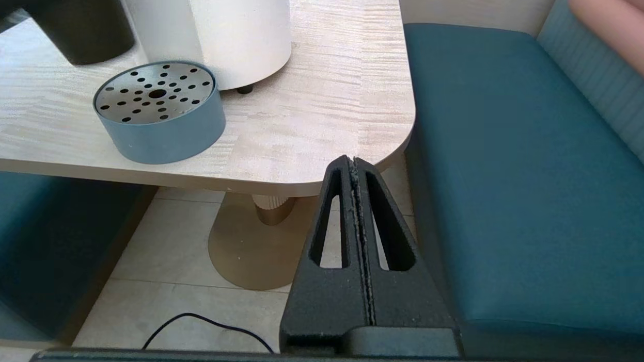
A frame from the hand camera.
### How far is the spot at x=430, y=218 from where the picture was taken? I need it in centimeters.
75.7 cm

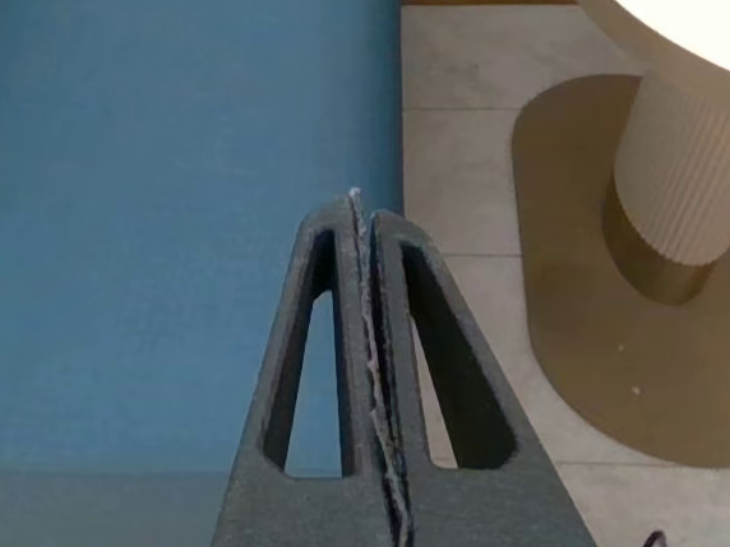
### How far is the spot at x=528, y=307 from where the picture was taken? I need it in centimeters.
127.0 cm

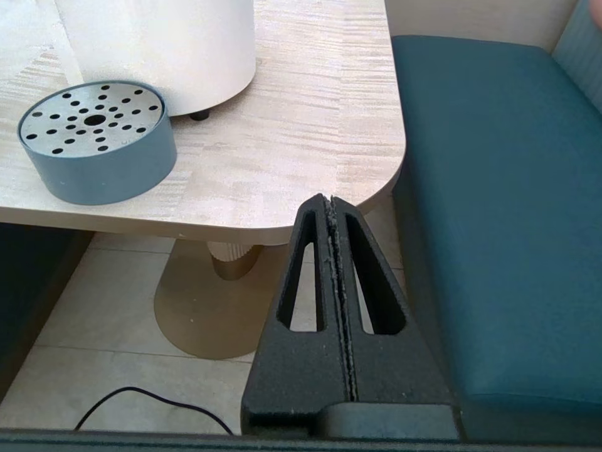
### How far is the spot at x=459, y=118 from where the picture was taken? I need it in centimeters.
96.3 cm

